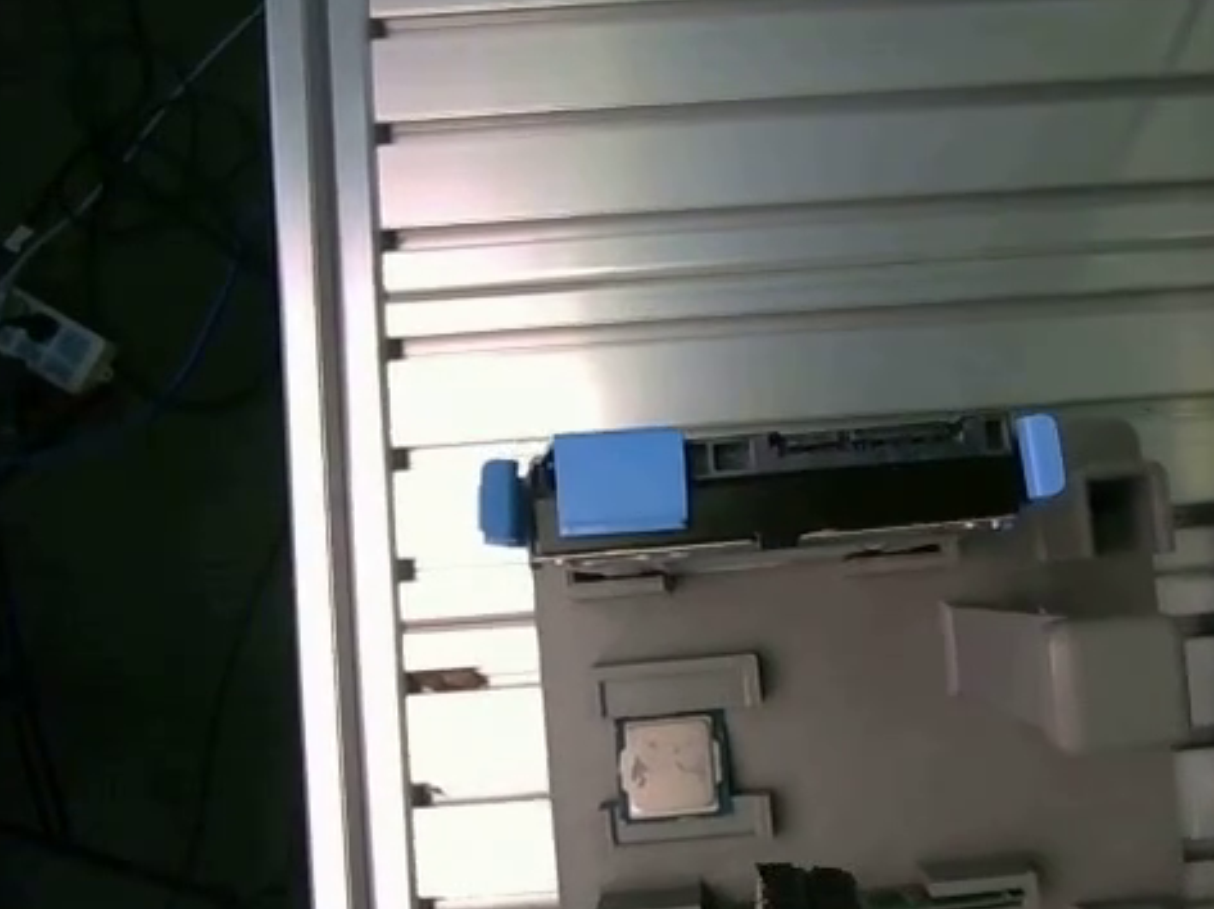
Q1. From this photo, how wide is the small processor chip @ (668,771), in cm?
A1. 3.5 centimetres

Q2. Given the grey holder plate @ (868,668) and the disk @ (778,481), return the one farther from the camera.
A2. the grey holder plate

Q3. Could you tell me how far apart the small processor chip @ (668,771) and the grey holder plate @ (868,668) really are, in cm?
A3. 7.7 centimetres

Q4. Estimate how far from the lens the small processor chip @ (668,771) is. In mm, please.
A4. 342 millimetres

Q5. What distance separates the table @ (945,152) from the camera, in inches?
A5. 14.6 inches

